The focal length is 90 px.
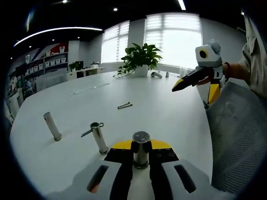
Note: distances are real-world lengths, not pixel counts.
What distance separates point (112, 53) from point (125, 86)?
3.425 m

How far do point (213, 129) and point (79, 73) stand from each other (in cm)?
391.5

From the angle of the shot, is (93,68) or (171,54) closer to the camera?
(171,54)

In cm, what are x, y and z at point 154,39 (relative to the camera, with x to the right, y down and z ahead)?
(60.0, -180.2, 213.8)

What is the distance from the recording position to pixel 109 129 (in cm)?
19.0

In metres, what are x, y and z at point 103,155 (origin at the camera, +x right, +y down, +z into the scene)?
(-0.055, 0.097, 0.126)

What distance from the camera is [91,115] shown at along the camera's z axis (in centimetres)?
23.6

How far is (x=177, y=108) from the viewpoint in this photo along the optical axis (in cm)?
29.1

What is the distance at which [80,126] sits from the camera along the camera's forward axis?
191 mm

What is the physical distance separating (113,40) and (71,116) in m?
3.873

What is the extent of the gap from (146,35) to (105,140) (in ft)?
9.805

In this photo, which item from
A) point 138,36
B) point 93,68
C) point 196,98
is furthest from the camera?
point 93,68

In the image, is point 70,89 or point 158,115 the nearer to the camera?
point 158,115

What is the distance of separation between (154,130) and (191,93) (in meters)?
0.426

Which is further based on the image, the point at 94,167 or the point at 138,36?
the point at 138,36

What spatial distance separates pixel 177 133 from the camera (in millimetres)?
176

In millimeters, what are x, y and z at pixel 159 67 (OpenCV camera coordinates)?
(729, -910, 2293)

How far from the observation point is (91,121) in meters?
0.214

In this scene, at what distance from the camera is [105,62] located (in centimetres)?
367.1

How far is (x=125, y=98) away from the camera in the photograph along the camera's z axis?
0.359m

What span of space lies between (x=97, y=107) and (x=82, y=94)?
0.181 m

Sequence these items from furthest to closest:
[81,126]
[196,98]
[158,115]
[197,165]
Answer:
[196,98] → [158,115] → [81,126] → [197,165]

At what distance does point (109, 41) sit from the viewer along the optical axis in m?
3.168
